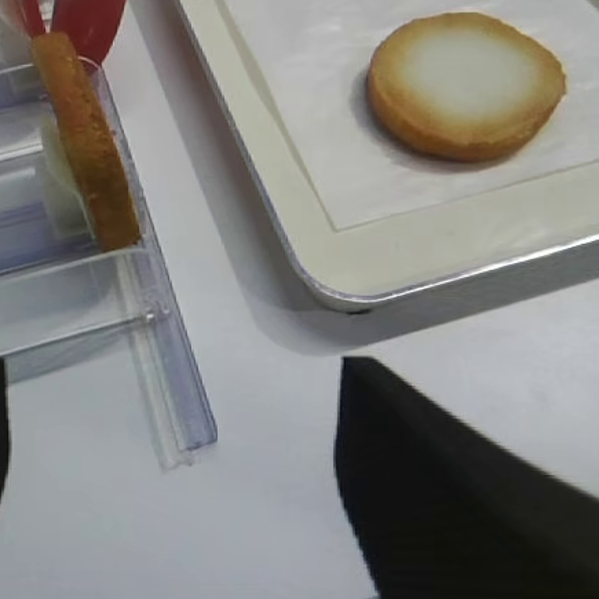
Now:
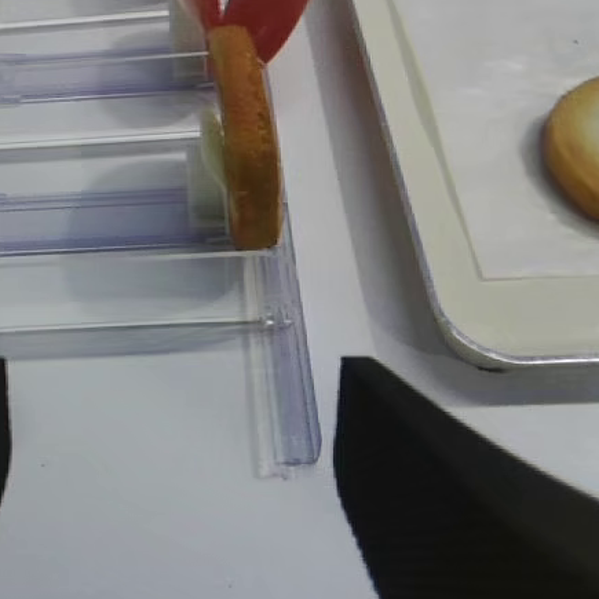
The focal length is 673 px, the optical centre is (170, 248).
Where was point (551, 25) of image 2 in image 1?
out of view
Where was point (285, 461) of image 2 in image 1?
[187, 447]
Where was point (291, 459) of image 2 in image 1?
[192, 443]
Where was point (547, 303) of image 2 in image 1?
[397, 241]
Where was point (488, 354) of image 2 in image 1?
[350, 299]
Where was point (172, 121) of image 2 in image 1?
[19, 137]
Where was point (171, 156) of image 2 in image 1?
[23, 172]
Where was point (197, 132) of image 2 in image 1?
[41, 145]
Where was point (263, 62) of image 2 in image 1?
[95, 63]
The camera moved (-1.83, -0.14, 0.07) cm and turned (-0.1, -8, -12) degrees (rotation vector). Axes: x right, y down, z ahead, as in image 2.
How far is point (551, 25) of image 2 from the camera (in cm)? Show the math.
Match in image 1: out of view, so can't triangulate
Estimated depth: about 40.6 cm
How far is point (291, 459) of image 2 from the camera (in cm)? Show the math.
Match in image 1: (192, 443)
Lens distortion: small
Without the rotation = (192, 443) rotated by (0.1, 8, 12) degrees = (245, 454)
Parallax in x = 245 - 291 = -46 px
Pixels from centre = 245 - 170 = 75 px
Depth = (focal length * move right - pixels from centre * move ahead) / parallax = (673 * (-1.83) - 75 * 0.07) / (-46) = (-1231.59 - 5.25) / (-46) = -1236.84 / (-46) = 26.9 cm
